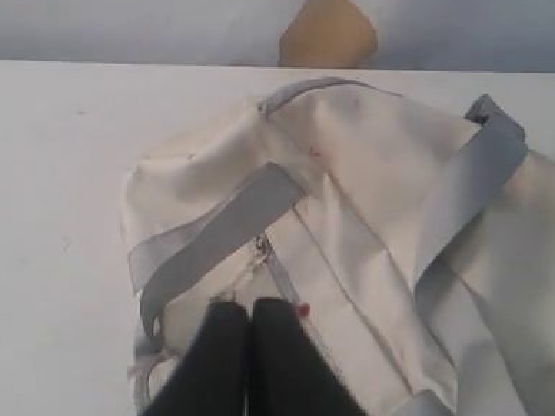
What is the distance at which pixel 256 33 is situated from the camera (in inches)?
33.41

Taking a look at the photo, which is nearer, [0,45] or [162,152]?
[162,152]

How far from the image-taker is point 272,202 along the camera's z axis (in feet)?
1.802

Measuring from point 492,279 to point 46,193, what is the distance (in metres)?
0.422

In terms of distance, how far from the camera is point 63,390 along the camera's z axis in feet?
1.722

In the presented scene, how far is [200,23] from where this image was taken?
33.26 inches

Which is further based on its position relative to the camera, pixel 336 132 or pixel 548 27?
pixel 548 27

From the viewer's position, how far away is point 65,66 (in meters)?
0.852

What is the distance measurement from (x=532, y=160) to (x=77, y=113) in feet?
1.585

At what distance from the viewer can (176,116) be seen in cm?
77.2

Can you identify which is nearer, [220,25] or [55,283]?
[55,283]

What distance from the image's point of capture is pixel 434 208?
507 millimetres

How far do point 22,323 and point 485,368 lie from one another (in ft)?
1.168

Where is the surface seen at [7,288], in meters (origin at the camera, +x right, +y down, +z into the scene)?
(-0.229, 0.068, 0.596)

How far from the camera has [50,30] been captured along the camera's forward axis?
0.870m

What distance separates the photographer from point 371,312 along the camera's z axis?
0.519m

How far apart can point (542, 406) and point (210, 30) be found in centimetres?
58.9

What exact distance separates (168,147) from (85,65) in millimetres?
302

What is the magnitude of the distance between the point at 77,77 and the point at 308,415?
2.653ft

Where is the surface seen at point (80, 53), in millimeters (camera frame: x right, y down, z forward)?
(-256, -201, 895)

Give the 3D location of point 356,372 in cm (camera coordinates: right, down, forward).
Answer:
(5.3, 11.0, 48.8)
